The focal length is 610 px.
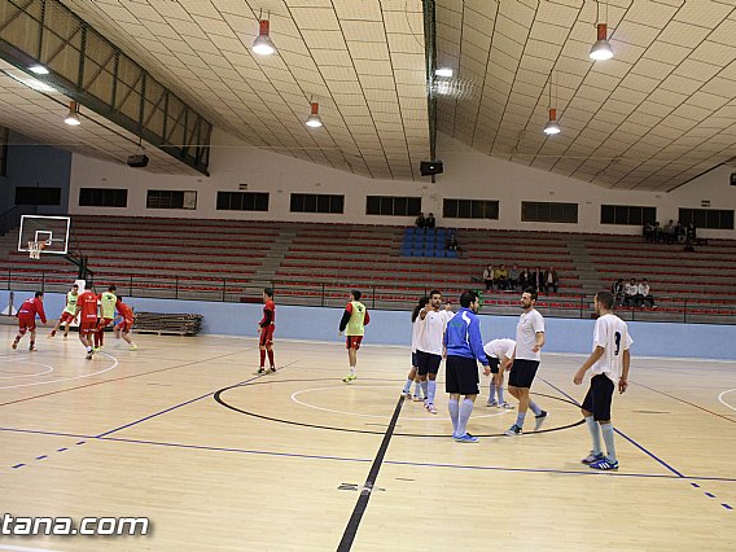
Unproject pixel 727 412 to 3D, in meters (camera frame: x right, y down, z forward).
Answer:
(5.92, 2.25, 10.08)

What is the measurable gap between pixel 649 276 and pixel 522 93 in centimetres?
1165

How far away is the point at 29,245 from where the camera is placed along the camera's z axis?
25.0 metres

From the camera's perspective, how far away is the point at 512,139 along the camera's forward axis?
2507cm

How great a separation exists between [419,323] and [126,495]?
5.74m

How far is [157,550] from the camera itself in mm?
3671

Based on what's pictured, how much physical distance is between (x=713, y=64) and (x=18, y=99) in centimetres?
1999

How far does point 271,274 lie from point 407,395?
17410mm

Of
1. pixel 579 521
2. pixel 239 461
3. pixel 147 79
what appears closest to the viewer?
pixel 579 521

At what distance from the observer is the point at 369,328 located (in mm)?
22875

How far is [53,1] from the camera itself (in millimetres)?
15978

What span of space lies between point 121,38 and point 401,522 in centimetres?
1796

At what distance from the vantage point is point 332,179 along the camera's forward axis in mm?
30973

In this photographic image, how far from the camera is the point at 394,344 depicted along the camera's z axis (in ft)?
74.2

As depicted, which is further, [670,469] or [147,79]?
[147,79]

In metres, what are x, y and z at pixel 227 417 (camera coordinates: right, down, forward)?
(-1.78, 1.80, 7.76)

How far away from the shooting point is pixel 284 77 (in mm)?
17786

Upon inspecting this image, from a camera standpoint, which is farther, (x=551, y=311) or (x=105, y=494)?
(x=551, y=311)

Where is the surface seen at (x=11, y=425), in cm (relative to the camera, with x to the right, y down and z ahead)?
(-391, 164, 672)

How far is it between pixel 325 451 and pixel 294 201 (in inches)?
1015

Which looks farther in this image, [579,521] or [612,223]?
[612,223]

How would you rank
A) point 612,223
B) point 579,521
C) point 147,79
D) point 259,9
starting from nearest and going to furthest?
1. point 579,521
2. point 259,9
3. point 147,79
4. point 612,223

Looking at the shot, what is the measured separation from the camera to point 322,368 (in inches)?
558
